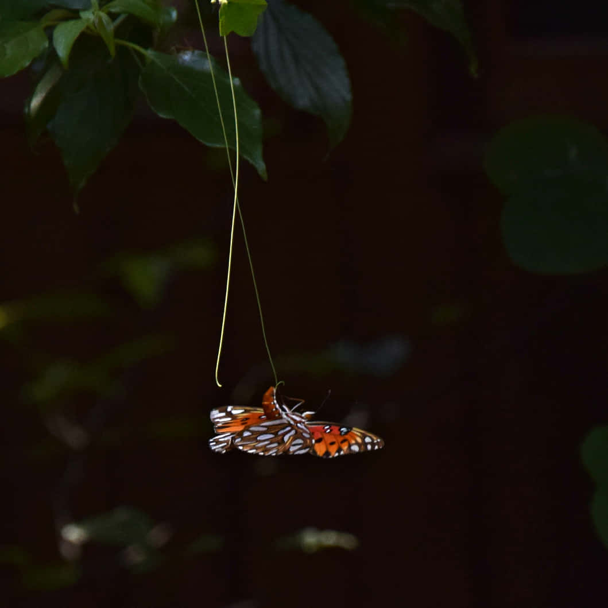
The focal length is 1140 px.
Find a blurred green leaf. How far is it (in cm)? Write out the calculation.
Location: (92, 108)
Opposite edges: (74, 188), (107, 51)
Apparent span = √((107 - 74)² + (188 - 51)²) = 141 px
Physical span ≈ 6.2 cm
Depth = focal length · physical span / apparent span = 1140 · 6.2 / 141 = 50.1 cm
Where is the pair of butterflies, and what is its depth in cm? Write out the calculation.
Location: (285, 431)
Opposite edges: (212, 421), (383, 443)
Apparent span = √((383 - 212)² + (443 - 421)²) = 172 px
Physical span ≈ 7.1 cm
Depth = focal length · physical span / apparent span = 1140 · 7.1 / 172 = 47.1 cm
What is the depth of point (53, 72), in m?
0.495
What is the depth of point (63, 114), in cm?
50.3
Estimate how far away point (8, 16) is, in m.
0.466
